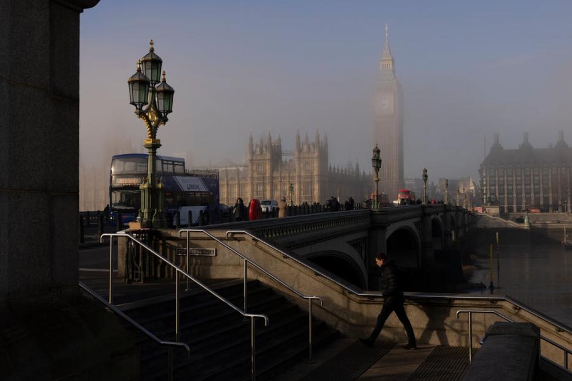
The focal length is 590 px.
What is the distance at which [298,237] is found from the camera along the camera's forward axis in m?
18.3

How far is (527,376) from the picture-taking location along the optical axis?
190 inches

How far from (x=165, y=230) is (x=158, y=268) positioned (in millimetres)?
858

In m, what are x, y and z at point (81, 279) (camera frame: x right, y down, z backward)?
(-4.56, 1.98, -13.21)

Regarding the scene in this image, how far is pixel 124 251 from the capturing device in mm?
12657

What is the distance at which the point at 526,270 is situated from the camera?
242 feet

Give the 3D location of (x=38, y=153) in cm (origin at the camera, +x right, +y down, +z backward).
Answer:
(-190, -29, -457)

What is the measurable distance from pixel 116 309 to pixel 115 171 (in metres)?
27.0

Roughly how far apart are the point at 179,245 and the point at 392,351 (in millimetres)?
5020

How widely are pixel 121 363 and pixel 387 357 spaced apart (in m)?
5.51

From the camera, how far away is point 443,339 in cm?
1010

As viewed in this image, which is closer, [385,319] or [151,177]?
[385,319]

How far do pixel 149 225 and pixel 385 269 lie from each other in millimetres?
5780

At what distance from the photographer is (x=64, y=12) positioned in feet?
16.1

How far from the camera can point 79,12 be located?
505 centimetres

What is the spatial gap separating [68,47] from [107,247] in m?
18.6

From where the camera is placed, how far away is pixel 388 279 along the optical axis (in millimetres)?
9800

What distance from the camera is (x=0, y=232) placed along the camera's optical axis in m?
4.19

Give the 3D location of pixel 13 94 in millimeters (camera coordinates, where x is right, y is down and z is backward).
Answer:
(-1990, -700, -4334)

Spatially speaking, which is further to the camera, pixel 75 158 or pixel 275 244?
pixel 275 244

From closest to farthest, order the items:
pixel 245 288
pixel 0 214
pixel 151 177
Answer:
pixel 0 214 < pixel 245 288 < pixel 151 177

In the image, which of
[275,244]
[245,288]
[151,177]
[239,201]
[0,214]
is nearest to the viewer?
[0,214]

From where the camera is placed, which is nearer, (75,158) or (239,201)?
(75,158)
